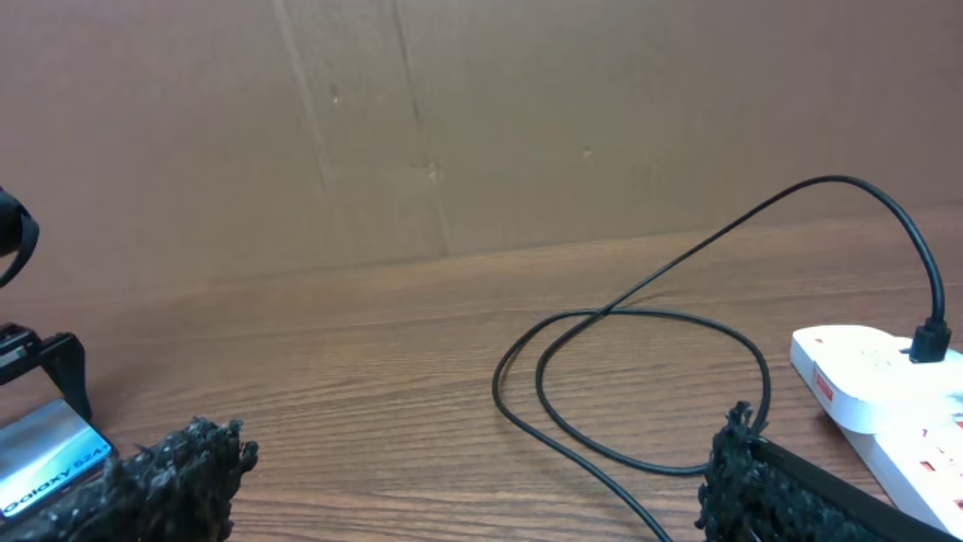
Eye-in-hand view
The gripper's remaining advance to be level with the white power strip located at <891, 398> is 130 millimetres.
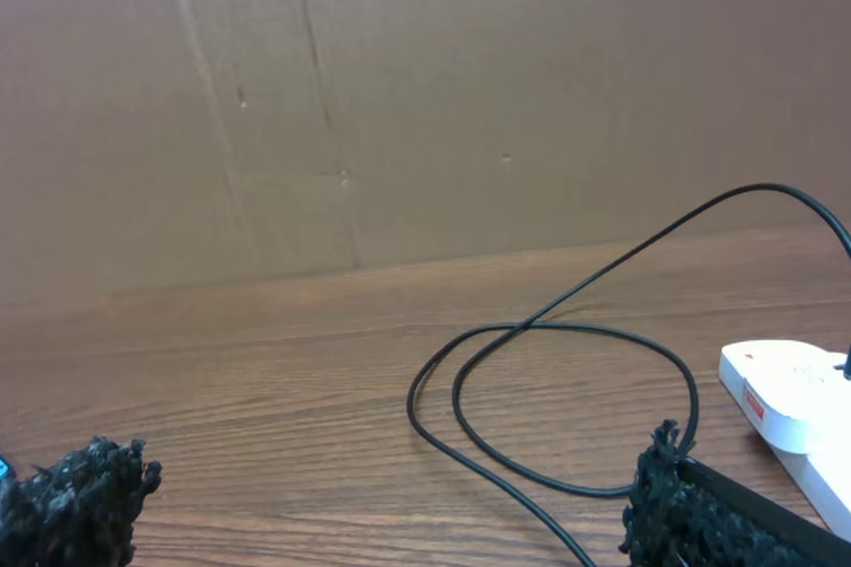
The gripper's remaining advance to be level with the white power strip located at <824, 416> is 130 millimetres.
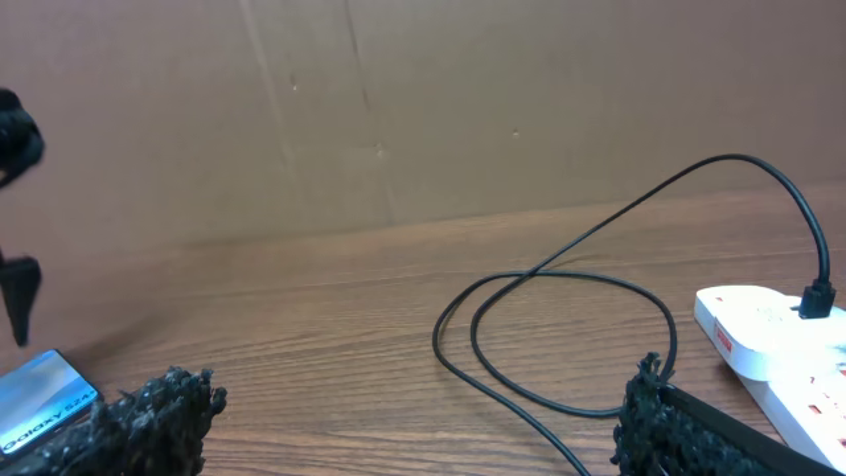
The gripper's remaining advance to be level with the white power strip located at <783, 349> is 130 millimetres.
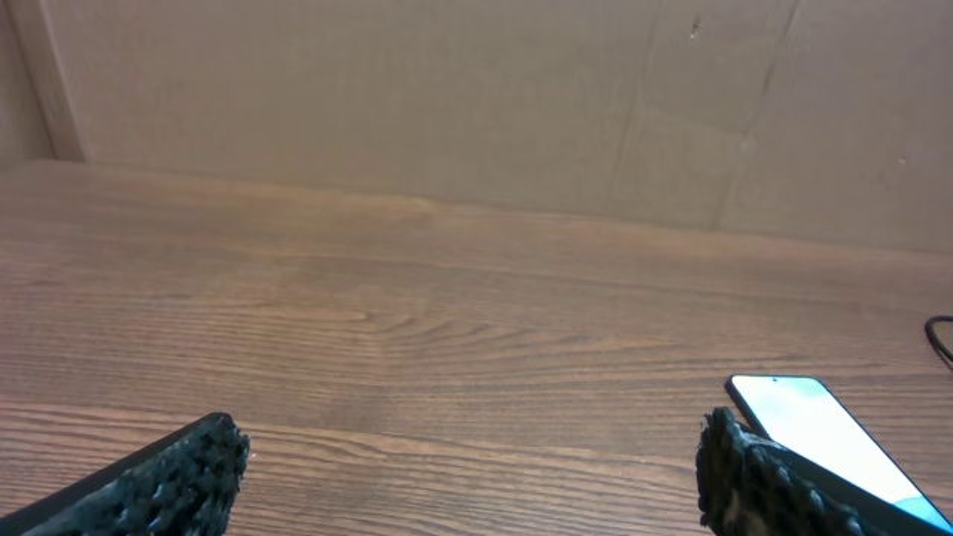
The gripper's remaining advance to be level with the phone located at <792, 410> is 192 millimetres.
